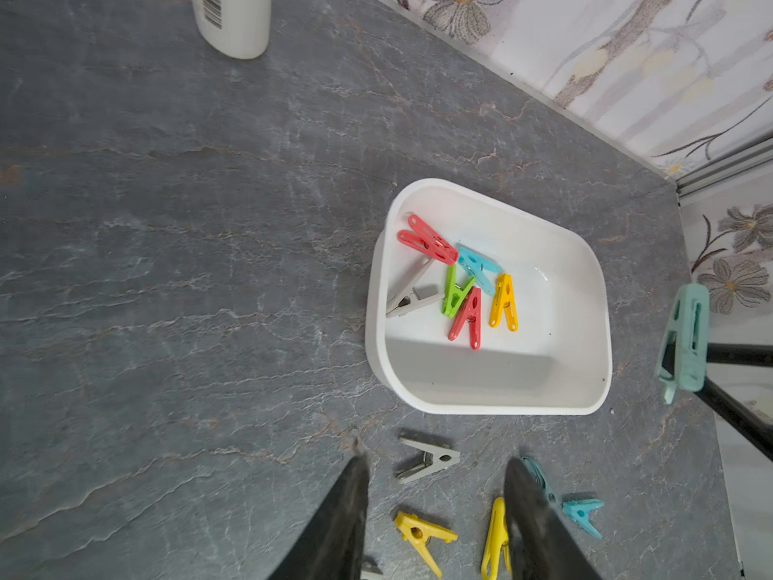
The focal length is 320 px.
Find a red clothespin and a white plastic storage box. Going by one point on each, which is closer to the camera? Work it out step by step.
Red clothespin: pixel (423, 238), depth ≈ 27.8 cm
White plastic storage box: pixel (539, 369), depth ≈ 34.9 cm
Depths: 27.8 < 34.9
Answer: red clothespin
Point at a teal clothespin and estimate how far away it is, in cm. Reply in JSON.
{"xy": [684, 343], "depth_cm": 18.6}
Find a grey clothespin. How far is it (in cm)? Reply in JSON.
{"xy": [440, 457], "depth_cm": 26.9}
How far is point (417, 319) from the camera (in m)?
0.288
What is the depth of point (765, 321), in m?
0.564
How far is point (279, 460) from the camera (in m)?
0.217
